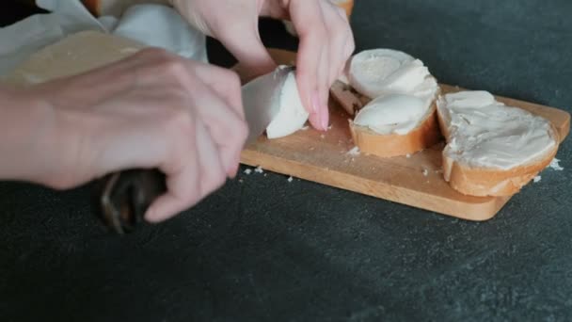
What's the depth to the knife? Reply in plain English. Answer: It's about 70.4cm away.
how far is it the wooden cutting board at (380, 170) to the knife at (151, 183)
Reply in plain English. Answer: Best guess: 23.6cm.
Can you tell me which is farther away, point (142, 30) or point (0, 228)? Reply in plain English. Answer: Point (142, 30) is the more distant one.
